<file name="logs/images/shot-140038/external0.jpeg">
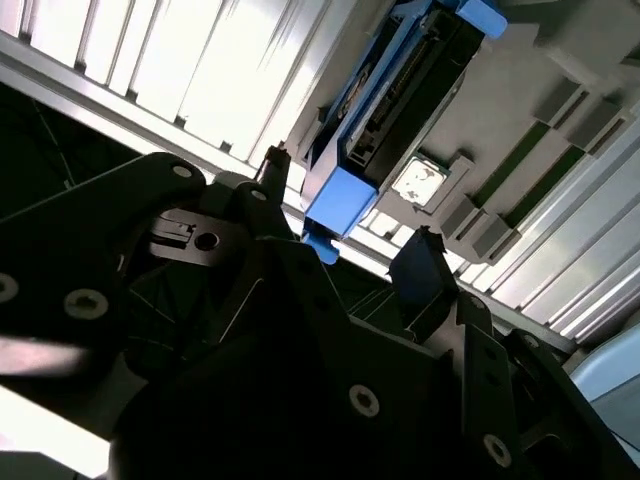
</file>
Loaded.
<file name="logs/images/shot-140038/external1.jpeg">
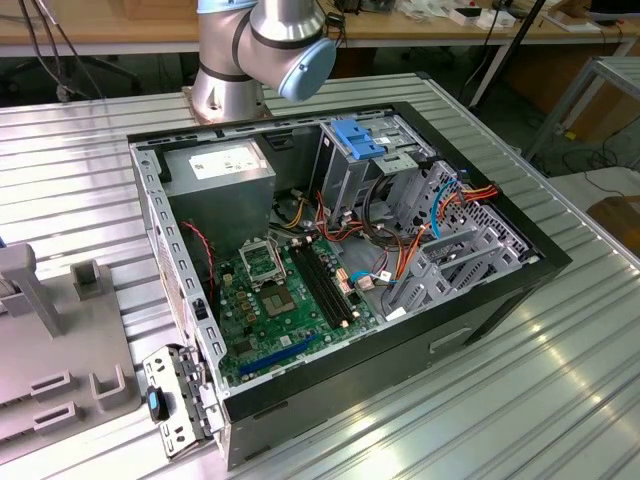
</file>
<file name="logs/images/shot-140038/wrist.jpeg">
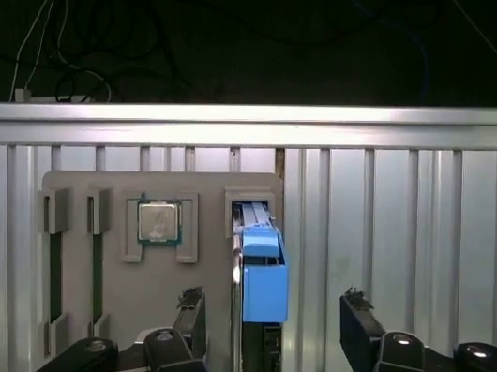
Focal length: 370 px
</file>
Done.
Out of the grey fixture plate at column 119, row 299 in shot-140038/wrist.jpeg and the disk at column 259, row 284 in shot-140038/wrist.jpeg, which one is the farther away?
Farther: the grey fixture plate
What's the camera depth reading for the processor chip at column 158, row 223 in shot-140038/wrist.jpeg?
30.8 centimeters.
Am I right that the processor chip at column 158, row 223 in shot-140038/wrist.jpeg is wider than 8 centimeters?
No
